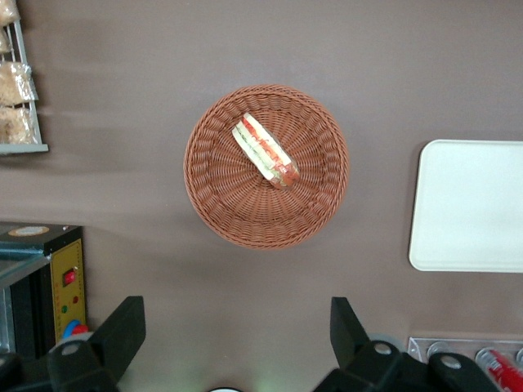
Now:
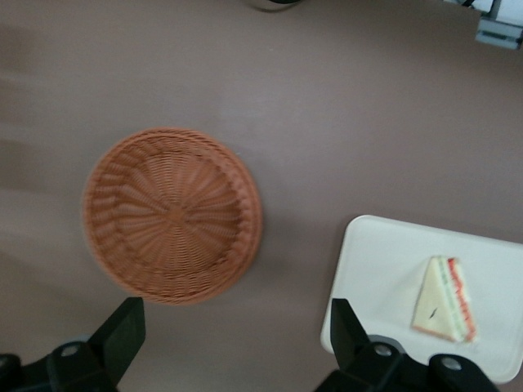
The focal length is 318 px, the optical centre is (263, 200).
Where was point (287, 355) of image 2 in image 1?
[379, 281]
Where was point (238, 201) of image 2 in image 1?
[320, 146]
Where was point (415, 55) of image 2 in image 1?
out of view
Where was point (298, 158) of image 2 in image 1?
[368, 98]
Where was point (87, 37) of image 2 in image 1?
[157, 17]
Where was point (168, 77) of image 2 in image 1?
[237, 42]
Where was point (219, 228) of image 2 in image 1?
[305, 174]
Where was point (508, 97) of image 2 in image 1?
out of view
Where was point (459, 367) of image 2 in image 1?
on the gripper
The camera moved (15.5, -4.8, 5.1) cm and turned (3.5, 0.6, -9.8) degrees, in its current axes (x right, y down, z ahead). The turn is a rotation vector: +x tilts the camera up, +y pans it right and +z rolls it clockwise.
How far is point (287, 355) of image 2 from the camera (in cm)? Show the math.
In image 1: (379, 281)
Lens distortion: small
With the camera's turn undone = (379, 281) rotated by (-3.5, -0.6, 9.8) degrees = (360, 320)
Shift in x = 360 − 287 = 73 px
Pixels from centre = 360 − 263 = 97 px
Depth = (focal length × move right − pixels from centre × move ahead) ÷ shift = (318 × 15.5 − 97 × 5.1) ÷ 73 = (4929 − 494.7) ÷ 73 = 4434.3 ÷ 73 = 60.7 cm
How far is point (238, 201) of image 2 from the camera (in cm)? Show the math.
In image 1: (320, 146)
Lens distortion: small
With the camera's turn undone = (320, 146) rotated by (-3.5, -0.6, 9.8) degrees = (323, 176)
Shift in x = 323 − 238 = 85 px
Pixels from centre = 323 − 263 = 60 px
Depth = (focal length × move right − pixels from centre × move ahead) ÷ shift = (318 × 15.5 − 60 × 5.1) ÷ 85 = (4929 − 306) ÷ 85 = 4623 ÷ 85 = 54.4 cm
